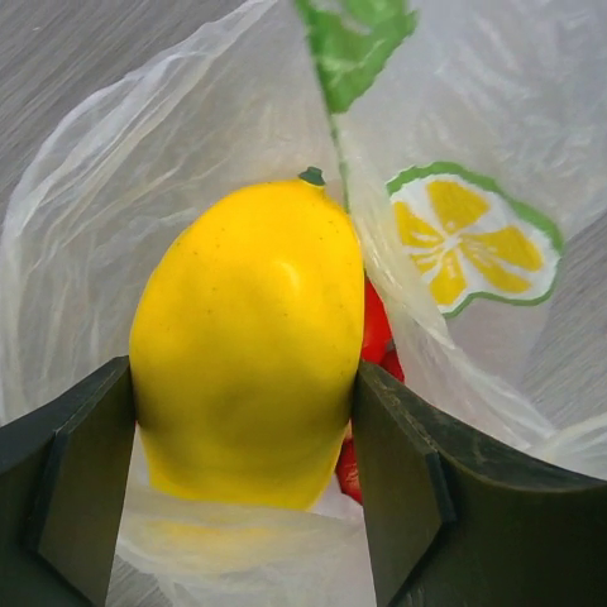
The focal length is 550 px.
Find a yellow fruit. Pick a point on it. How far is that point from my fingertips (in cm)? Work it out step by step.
Where the fingertips would meet: pixel (238, 372), depth ~ 14.9 cm
Yellow fruit: pixel (244, 348), depth ~ 12.2 cm
Forward = object depth - fingertip depth = 12.2 - 14.9 = -2.7 cm
Right of the fingertips ~ 0.2 cm
Down from the fingertips ~ -0.9 cm
Straight-line distance = sqrt(forward**2 + right**2 + down**2) = sqrt((-2.7)**2 + 0.2**2 + (-0.9)**2) = 2.9 cm
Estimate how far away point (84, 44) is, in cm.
34.1
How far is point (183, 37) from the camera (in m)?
0.336
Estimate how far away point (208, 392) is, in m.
0.126
